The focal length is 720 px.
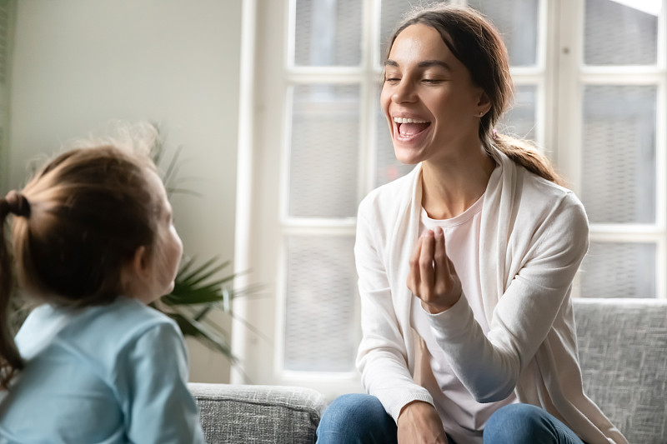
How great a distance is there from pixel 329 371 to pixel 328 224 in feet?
1.78

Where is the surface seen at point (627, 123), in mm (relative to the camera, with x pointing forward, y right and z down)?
(2559, 1041, -349)

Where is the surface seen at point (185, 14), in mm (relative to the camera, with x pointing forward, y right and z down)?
(2502, -513, -719)

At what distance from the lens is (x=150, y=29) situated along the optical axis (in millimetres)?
2512

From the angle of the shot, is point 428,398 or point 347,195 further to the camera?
point 347,195

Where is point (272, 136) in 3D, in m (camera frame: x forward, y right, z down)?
(2.65, -0.23, -0.32)

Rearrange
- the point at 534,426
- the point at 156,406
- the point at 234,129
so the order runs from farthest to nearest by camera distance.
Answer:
the point at 234,129 → the point at 534,426 → the point at 156,406

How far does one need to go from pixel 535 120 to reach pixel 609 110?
26 cm

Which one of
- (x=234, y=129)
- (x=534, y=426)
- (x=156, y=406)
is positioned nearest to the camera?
(x=156, y=406)

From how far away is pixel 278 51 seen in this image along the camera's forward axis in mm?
2650

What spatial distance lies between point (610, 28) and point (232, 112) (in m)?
1.38

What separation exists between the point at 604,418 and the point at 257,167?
62.6 inches

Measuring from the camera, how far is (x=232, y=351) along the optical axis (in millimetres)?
2461

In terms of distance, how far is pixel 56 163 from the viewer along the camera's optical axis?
1.05 meters

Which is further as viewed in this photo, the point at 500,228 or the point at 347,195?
the point at 347,195

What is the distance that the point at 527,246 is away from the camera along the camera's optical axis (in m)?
1.45

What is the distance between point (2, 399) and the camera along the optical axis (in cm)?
100

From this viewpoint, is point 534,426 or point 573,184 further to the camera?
point 573,184

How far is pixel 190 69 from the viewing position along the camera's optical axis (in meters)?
2.49

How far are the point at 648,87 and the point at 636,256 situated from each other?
0.60 metres

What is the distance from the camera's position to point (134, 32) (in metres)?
2.51

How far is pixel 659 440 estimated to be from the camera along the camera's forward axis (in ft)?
5.64

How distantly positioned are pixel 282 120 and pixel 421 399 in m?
1.52
